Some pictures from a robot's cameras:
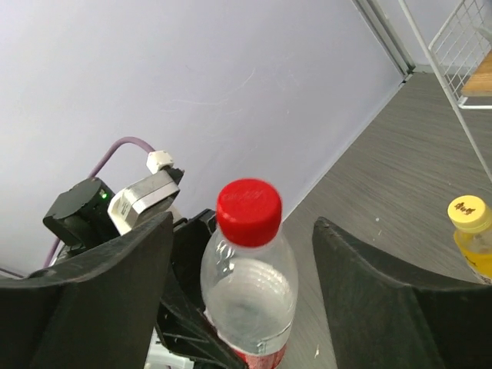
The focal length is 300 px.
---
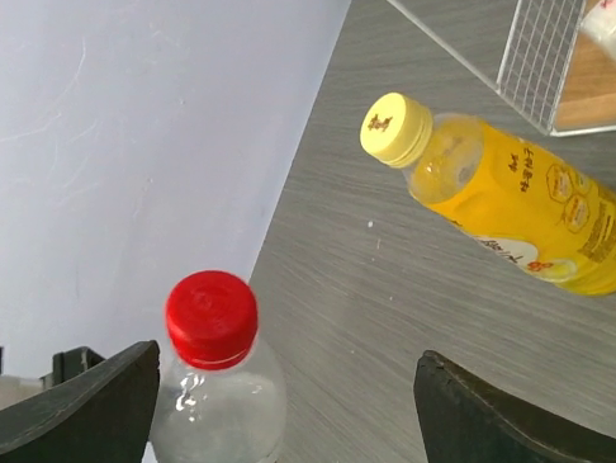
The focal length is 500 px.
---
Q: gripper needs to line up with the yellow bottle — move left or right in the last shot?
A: Right
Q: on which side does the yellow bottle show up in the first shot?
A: Right
